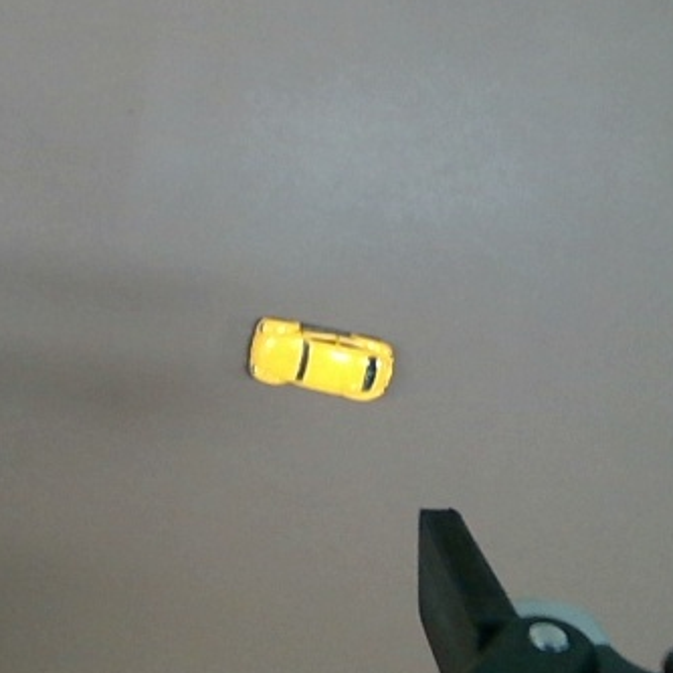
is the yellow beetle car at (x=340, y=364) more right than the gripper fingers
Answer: Yes.
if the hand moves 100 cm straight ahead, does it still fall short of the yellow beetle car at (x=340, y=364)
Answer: No.
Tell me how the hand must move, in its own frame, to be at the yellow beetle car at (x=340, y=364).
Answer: Right by 8.6 cm; down by 8.1 cm; forward by 40.3 cm.
